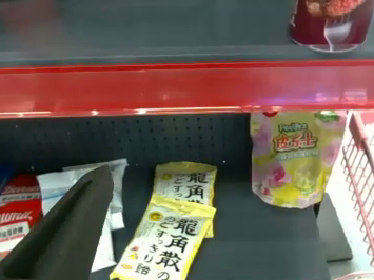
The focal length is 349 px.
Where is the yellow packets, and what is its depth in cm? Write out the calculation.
Position in the image: (171, 237)
Edges: (134, 231), (194, 256)
Size in pixels = sqrt((194 - 134)^2 + (256 - 231)^2) = 65 px
Physical size: about 12.4 cm
Distance = focal length * physical size / size in pixels = 349 * 12.4 / 65 = 66.6 cm
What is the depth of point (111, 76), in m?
0.287
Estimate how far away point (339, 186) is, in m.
1.453
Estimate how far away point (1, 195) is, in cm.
72.9
